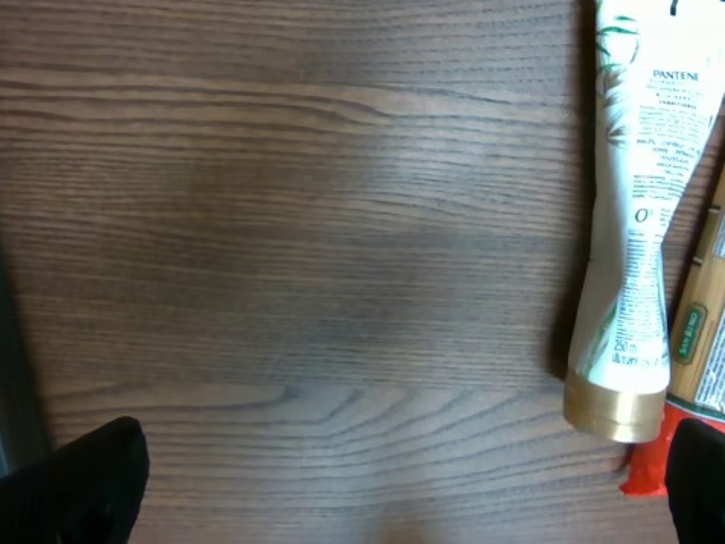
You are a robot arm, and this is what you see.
**How far are the tips of the gripper jaws from the white tube?**
8.9 inches

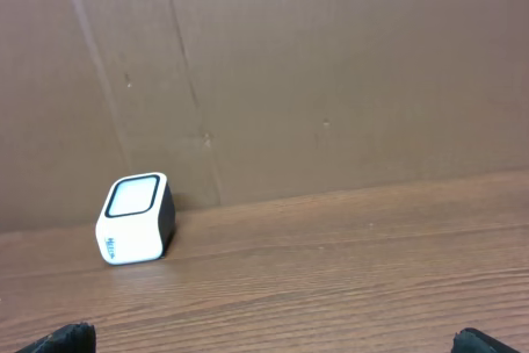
**How far are the tips of the gripper jaws from the white barcode scanner?**
17.7 inches

